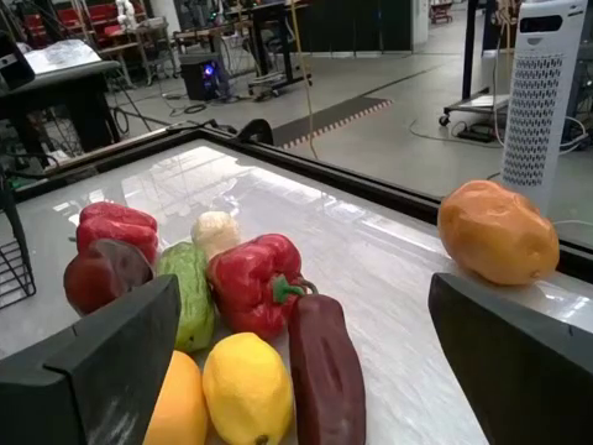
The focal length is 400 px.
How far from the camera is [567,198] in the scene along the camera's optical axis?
212.6 cm

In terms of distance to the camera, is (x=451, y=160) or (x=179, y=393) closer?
(x=179, y=393)

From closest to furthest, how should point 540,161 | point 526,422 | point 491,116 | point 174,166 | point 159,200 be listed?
point 526,422 < point 159,200 < point 174,166 < point 540,161 < point 491,116

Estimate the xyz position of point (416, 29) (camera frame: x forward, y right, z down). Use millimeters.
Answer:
(5652, 1660, -2688)

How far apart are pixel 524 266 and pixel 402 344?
10.6cm

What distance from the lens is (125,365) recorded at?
72 millimetres

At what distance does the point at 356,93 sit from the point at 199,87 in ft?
5.99

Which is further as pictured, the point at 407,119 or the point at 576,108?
the point at 407,119

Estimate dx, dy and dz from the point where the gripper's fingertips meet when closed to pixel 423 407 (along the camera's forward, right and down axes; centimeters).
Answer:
(12.4, 7.0, 8.7)

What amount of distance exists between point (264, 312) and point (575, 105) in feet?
10.20

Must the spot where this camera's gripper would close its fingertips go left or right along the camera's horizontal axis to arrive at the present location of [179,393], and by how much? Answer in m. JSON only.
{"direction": "left", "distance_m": 0.064}

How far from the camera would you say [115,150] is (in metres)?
0.75

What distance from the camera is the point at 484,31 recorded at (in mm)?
3851

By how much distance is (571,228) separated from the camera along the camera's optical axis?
75.10 inches

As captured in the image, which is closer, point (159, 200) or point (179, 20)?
point (159, 200)

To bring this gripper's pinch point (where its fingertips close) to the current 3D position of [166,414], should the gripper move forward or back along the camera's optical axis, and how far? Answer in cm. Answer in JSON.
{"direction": "forward", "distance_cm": 8.5}

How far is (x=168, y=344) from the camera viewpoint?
0.307 ft

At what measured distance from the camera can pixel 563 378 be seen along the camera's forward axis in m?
0.07

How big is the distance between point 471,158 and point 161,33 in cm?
384.3

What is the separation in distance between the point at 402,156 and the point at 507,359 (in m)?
2.92

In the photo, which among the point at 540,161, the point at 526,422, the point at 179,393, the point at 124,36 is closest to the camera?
the point at 526,422

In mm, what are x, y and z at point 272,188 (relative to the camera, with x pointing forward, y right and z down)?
(532, -33, -45)

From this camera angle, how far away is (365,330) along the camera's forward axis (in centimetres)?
29.1

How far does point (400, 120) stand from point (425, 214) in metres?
3.34

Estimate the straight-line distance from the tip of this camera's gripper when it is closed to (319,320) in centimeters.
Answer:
14.4

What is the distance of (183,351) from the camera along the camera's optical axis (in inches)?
10.81

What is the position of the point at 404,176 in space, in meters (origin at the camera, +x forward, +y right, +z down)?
(2.596, 0.682, -0.295)
